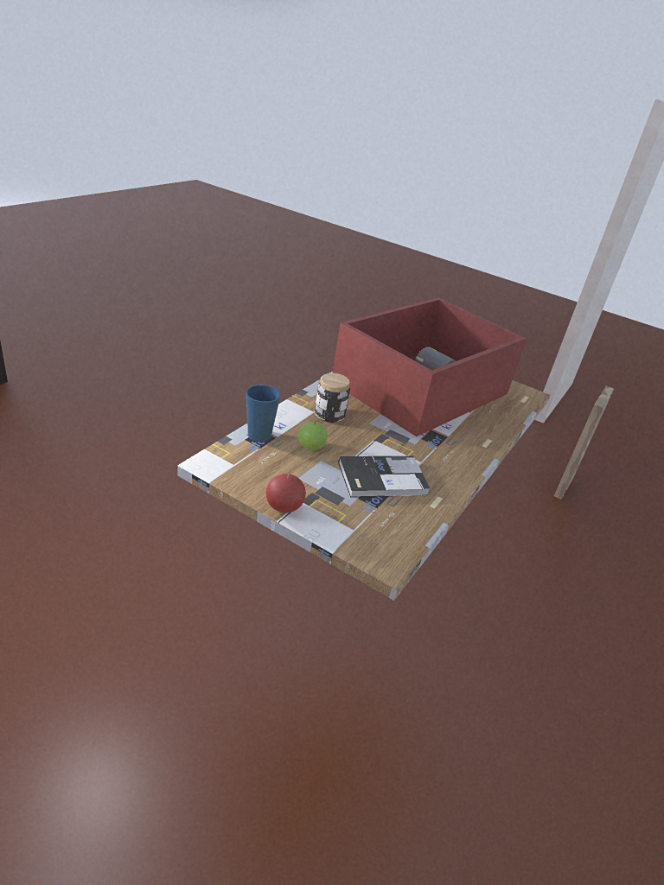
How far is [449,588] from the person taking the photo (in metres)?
2.263

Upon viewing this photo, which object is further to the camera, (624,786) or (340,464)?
(624,786)

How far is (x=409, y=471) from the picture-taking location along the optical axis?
131.3cm

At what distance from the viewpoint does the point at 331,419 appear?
145.2 cm

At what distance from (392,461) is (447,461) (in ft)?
0.478

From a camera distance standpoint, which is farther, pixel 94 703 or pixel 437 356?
pixel 94 703

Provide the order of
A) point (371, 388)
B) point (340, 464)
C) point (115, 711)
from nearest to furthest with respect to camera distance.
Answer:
point (340, 464), point (371, 388), point (115, 711)

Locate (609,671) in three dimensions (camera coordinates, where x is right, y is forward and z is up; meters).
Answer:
(0.926, 2.050, -0.767)

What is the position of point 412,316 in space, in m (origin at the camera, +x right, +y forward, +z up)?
(0.226, 1.716, 0.352)

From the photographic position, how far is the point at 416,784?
165.3 cm

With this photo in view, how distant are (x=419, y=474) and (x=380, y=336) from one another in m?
0.502

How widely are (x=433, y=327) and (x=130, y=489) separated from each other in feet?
4.559

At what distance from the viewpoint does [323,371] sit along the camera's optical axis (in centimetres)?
352.7

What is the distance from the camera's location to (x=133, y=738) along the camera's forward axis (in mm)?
1649

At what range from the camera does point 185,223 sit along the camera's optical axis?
17.930ft

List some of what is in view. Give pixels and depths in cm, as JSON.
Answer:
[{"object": "jar", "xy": [332, 397], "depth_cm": 141.8}]

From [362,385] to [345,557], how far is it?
56.6cm

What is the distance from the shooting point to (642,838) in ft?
5.309
